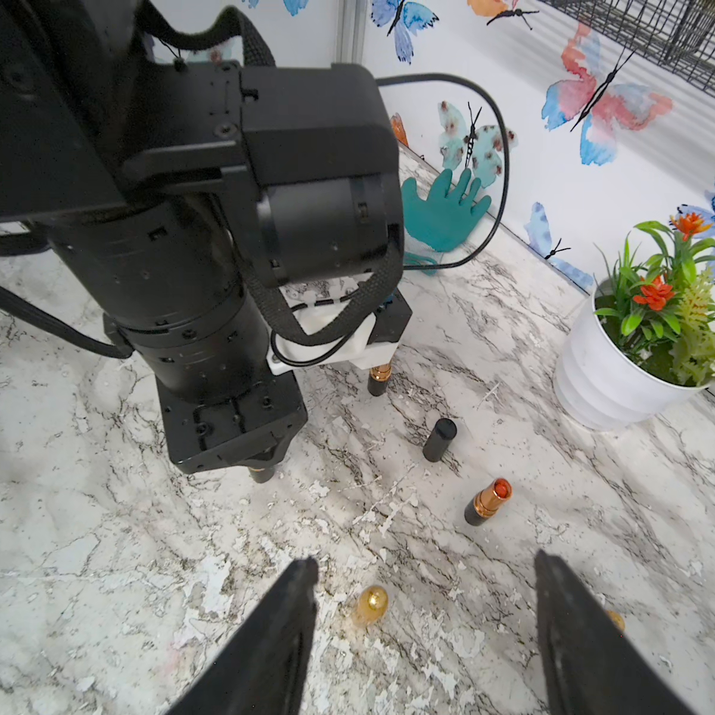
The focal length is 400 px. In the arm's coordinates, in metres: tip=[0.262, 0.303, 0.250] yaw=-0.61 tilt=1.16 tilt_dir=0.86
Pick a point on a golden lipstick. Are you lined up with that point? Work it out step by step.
Golden lipstick: at (372, 606)
Where the gripper would land, going straight down: (338, 660)
Offset right in the image ~ 0.012 m
Offset up in the image ~ 0.021 m
Image right, in the arm's axes = (cos(yaw), sin(yaw)) = (cos(-0.61), sin(-0.61)) = (0.820, -0.573)
Image up, in the arm's axes = (-sin(yaw), cos(yaw)) = (0.573, 0.820)
Move = offset right * image right + offset up * image up = 0.012 * (0.820, -0.573) + 0.021 * (0.573, 0.820) = (0.022, 0.010) m
Goal = tip + move = (0.262, 0.303) + (0.022, 0.010) = (0.284, 0.313) m
Distance to move = sqrt(0.022**2 + 0.010**2) = 0.024 m
Lined up (within 0.02 m)? 0.024 >= 0.02, so no
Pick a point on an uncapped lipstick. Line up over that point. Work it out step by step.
Uncapped lipstick: at (488, 501)
Where the gripper would land, going straight down: (338, 660)
Offset right in the image ~ 0.099 m
Offset up in the image ~ 0.091 m
Image right, in the arm's axes = (cos(yaw), sin(yaw)) = (cos(-0.61), sin(-0.61)) = (0.820, -0.573)
Image up, in the arm's axes = (-sin(yaw), cos(yaw)) = (0.573, 0.820)
Move = offset right * image right + offset up * image up = 0.099 * (0.820, -0.573) + 0.091 * (0.573, 0.820) = (0.133, 0.018) m
Goal = tip + move = (0.262, 0.303) + (0.133, 0.018) = (0.395, 0.321) m
Distance to move = sqrt(0.133**2 + 0.018**2) = 0.134 m
Lined up to begin with (within 0.02 m)? 0.134 >= 0.02, so no
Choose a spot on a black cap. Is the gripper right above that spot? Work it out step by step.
Black cap: at (440, 440)
Where the gripper would land, going straight down: (338, 660)
Offset right in the image ~ 0.065 m
Offset up in the image ~ 0.142 m
Image right, in the arm's axes = (cos(yaw), sin(yaw)) = (cos(-0.61), sin(-0.61)) = (0.820, -0.573)
Image up, in the arm's axes = (-sin(yaw), cos(yaw)) = (0.573, 0.820)
Move = offset right * image right + offset up * image up = 0.065 * (0.820, -0.573) + 0.142 * (0.573, 0.820) = (0.135, 0.079) m
Goal = tip + move = (0.262, 0.303) + (0.135, 0.079) = (0.397, 0.382) m
Distance to move = sqrt(0.135**2 + 0.079**2) = 0.156 m
Lined up (within 0.02 m)? 0.156 >= 0.02, so no
